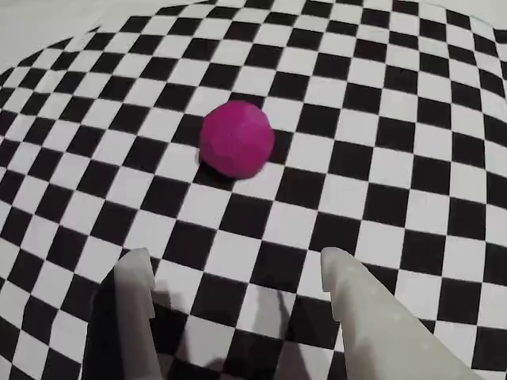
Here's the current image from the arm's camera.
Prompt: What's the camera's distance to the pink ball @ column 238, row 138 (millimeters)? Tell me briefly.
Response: Approximately 180 millimetres.

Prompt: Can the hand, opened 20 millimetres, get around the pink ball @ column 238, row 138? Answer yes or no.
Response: no

